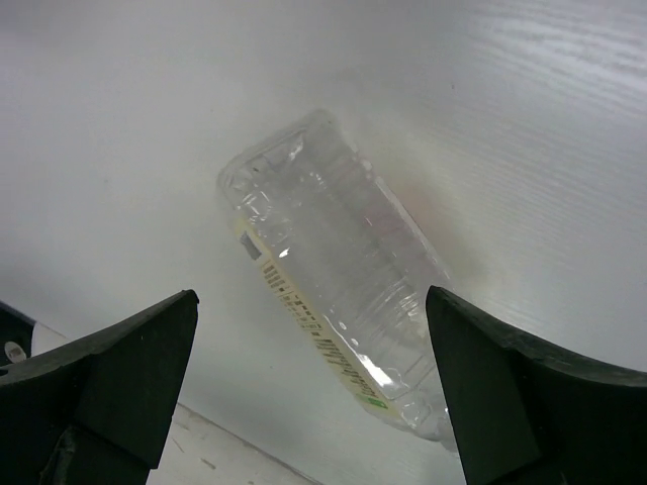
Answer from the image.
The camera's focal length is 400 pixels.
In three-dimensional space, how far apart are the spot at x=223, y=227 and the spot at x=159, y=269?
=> 8.2 centimeters.
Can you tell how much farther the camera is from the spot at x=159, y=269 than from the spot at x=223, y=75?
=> 7.2 centimeters.
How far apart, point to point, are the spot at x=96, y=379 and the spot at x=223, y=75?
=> 24.7 centimeters.
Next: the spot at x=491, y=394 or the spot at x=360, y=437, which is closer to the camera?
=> The spot at x=491, y=394.
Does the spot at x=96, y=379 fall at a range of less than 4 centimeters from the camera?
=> No.
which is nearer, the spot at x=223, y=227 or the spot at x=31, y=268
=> The spot at x=223, y=227.
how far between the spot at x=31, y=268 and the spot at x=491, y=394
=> 46.2 centimeters.
